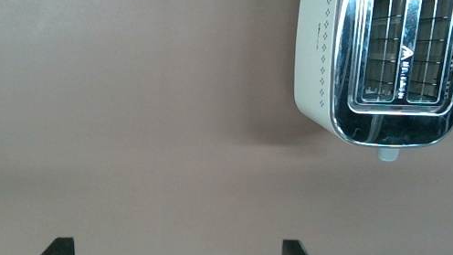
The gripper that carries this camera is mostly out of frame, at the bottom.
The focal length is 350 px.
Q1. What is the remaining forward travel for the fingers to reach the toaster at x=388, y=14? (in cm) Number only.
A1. 24.8

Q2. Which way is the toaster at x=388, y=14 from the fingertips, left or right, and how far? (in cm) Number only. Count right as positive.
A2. 22.0

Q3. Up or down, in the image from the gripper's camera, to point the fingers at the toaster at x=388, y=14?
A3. up

